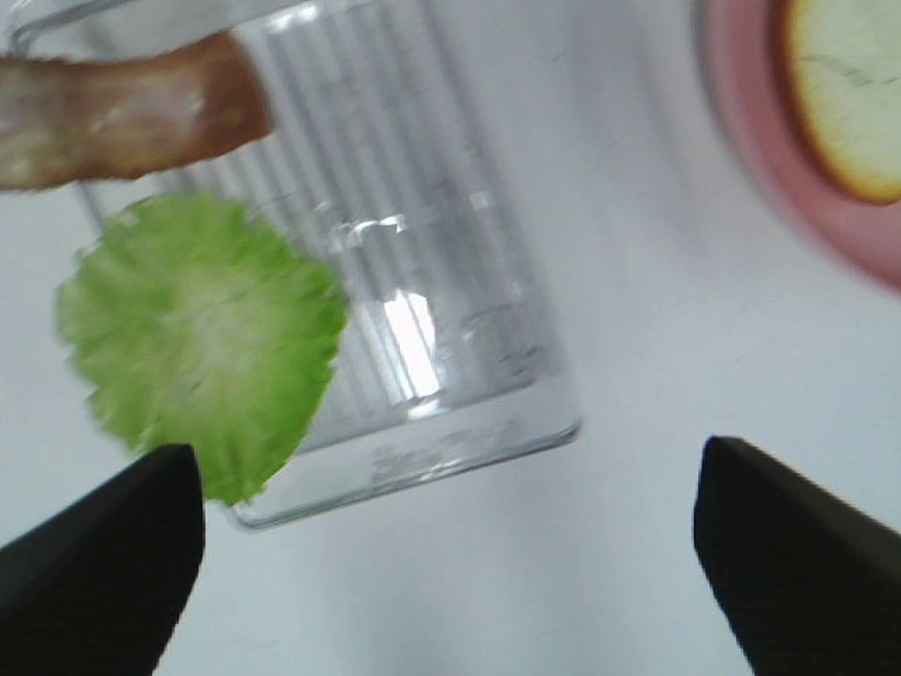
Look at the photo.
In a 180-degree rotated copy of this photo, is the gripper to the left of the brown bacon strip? yes
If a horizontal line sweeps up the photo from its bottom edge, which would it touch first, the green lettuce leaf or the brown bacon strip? the green lettuce leaf
